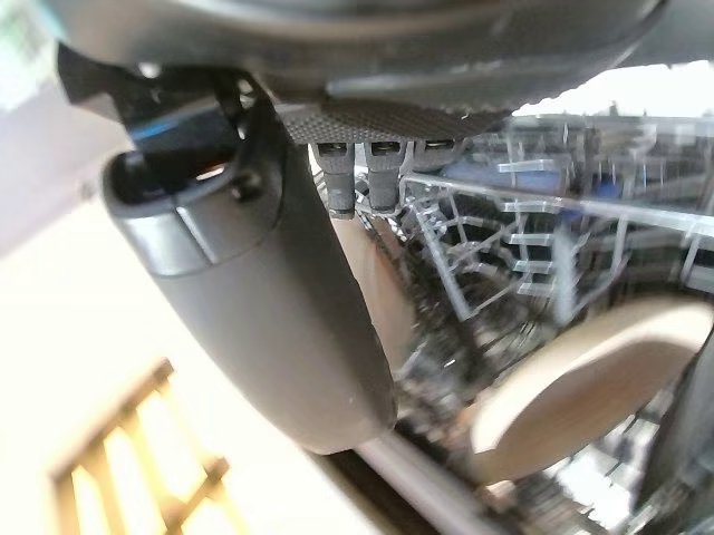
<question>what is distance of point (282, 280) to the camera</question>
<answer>6.1cm</answer>
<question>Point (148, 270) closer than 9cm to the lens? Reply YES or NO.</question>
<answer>YES</answer>
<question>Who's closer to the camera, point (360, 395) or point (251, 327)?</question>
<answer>point (251, 327)</answer>
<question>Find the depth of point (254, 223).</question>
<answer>5.4cm</answer>
